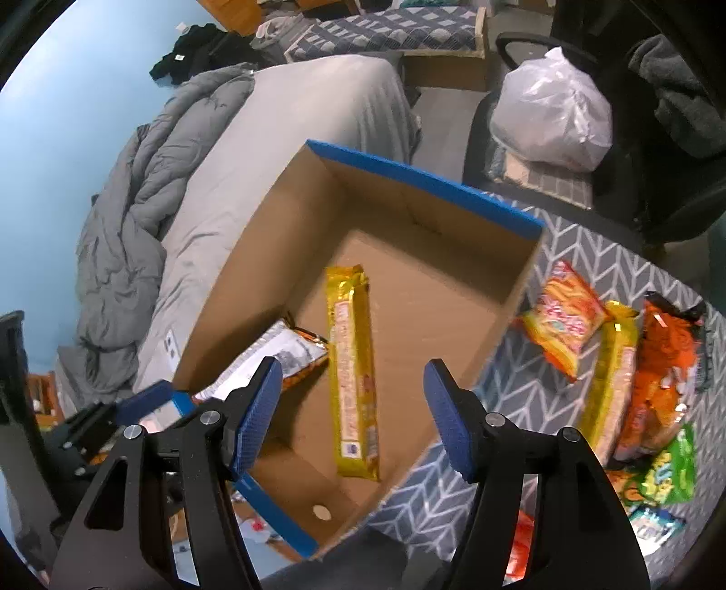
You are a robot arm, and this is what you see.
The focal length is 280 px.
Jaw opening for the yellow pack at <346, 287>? Approximately 4.3 centimeters
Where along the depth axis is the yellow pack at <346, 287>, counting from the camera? Approximately 28.1 centimeters
